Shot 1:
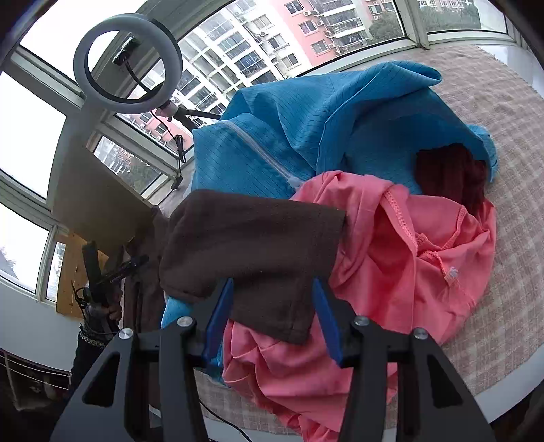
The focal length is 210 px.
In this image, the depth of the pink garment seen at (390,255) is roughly 139 mm.
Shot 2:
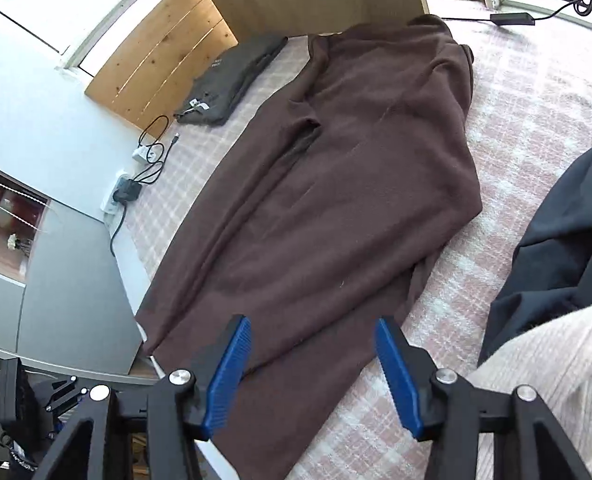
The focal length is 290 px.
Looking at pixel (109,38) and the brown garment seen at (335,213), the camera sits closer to the brown garment seen at (335,213).
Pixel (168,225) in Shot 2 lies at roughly 492 mm from the camera.
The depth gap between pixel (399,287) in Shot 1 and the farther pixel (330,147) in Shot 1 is 49 mm.
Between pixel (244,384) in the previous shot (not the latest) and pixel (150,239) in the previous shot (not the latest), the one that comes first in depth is pixel (244,384) in the previous shot (not the latest).
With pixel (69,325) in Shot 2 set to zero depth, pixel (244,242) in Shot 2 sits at -409 mm.
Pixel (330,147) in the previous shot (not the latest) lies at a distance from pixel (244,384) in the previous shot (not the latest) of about 251 mm.
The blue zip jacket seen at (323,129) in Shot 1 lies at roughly 175 mm from the camera.
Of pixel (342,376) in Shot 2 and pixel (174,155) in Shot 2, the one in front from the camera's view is pixel (342,376) in Shot 2.
